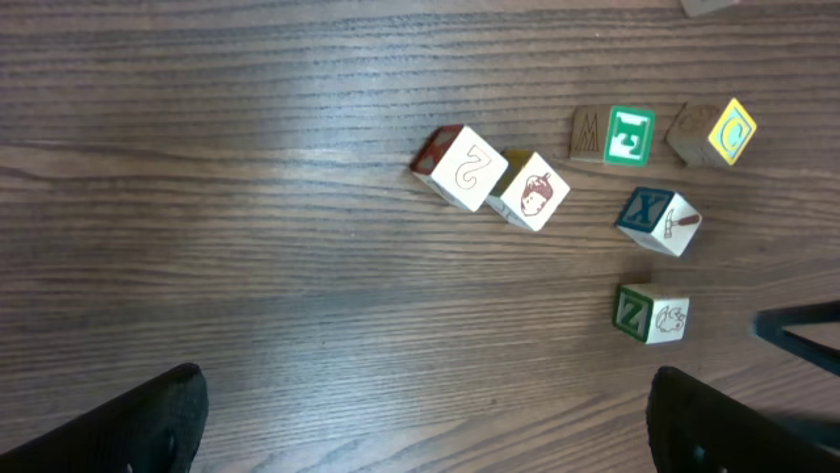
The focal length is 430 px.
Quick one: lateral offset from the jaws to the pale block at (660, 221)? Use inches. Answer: 5.5 in right
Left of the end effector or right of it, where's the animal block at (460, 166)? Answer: right
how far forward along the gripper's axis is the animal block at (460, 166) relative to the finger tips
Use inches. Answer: approximately 4.8 in
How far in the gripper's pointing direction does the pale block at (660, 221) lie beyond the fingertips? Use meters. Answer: approximately 0.156 m
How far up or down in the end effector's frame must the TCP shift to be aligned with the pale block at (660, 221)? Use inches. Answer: 1.1 in down
